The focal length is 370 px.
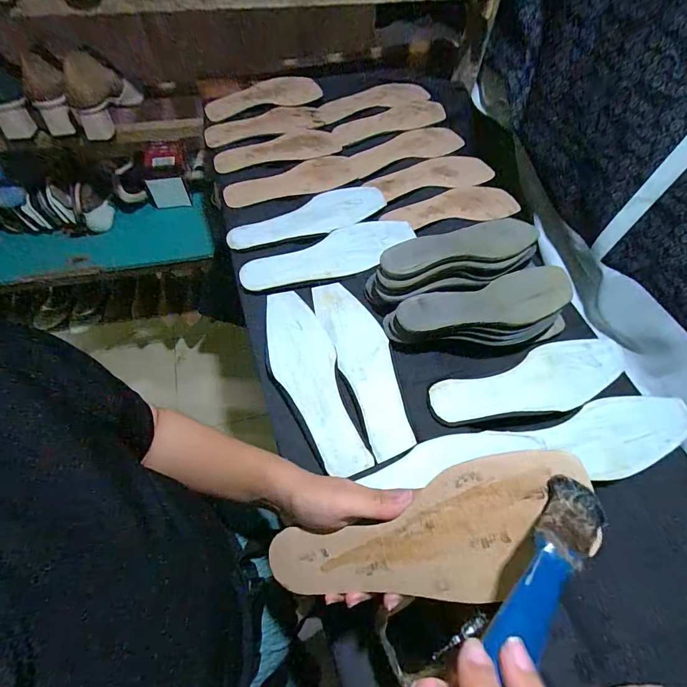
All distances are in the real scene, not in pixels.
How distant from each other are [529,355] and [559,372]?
4.3 centimetres

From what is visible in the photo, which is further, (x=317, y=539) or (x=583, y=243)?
(x=583, y=243)

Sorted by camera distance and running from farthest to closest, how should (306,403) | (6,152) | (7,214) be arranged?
(7,214) > (6,152) > (306,403)

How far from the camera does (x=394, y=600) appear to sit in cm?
26.0

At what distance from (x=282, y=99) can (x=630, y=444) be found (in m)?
0.876

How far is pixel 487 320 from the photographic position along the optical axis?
0.473 metres

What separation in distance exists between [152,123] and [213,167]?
22.1 centimetres

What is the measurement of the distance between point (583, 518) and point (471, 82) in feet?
3.430

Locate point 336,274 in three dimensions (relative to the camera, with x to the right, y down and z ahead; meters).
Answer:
(-0.010, -0.104, 0.554)

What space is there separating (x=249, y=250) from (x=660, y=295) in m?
0.672

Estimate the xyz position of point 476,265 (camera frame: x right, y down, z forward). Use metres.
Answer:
(0.186, -0.109, 0.513)

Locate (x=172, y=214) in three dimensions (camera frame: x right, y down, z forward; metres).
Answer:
(-0.468, -0.352, 1.009)

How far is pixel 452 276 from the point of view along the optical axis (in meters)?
0.505

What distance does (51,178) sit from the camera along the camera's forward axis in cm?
87.3

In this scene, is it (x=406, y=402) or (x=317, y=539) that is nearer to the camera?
(x=317, y=539)

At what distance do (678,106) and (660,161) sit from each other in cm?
6.8

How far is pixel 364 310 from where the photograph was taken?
51.6cm

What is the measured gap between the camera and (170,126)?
0.783 metres

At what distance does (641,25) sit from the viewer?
1.688 feet

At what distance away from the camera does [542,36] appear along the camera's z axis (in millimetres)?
674

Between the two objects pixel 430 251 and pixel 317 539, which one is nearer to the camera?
pixel 317 539

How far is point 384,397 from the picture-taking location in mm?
460

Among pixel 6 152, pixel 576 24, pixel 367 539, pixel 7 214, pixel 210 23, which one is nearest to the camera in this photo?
pixel 367 539
